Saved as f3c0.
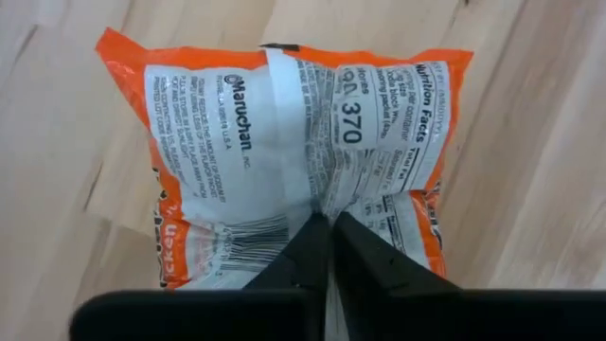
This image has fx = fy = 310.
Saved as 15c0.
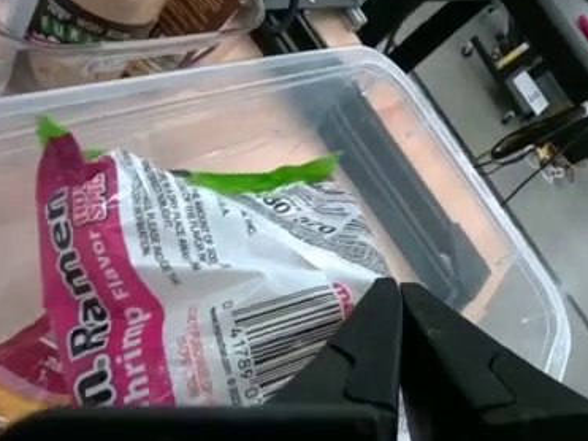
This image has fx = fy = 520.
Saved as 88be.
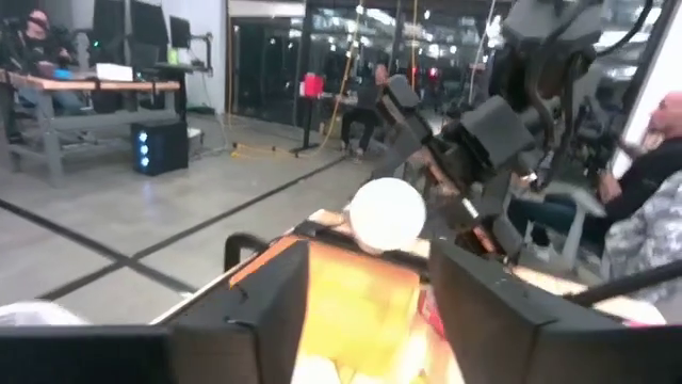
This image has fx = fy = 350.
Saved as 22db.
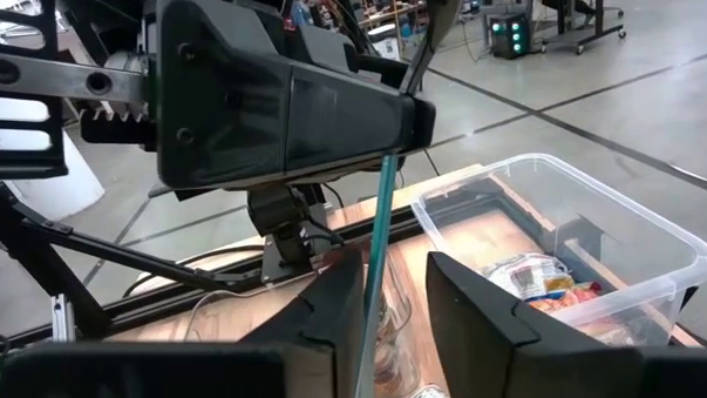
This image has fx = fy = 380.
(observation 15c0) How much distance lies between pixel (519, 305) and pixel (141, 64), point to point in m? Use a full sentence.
The distance separating pixel (519, 305) and pixel (141, 64) is roughly 0.239 m.

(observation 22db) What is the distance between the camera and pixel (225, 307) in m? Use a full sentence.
Pixel (225, 307) sits 0.644 m from the camera.

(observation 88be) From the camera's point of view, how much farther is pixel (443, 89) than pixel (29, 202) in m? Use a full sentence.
Pixel (443, 89) sits deeper in the scene than pixel (29, 202), by 1.947 m.

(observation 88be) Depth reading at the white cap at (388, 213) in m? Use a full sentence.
Measured from the camera, the white cap at (388, 213) is 0.220 m away.

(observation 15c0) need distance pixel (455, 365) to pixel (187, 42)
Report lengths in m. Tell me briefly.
Straight-line distance, pixel (455, 365) to pixel (187, 42): 0.236 m.

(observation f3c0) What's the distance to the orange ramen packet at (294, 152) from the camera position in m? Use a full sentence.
In camera coordinates, the orange ramen packet at (294, 152) has a depth of 0.099 m.

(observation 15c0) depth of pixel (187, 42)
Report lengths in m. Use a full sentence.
Pixel (187, 42) is at a depth of 0.263 m.

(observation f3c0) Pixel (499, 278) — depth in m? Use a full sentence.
In camera coordinates, pixel (499, 278) has a depth of 0.131 m.

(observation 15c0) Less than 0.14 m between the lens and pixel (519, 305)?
No

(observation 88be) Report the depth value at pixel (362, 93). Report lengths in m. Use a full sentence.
The camera's distance to pixel (362, 93) comes out to 4.750 m.

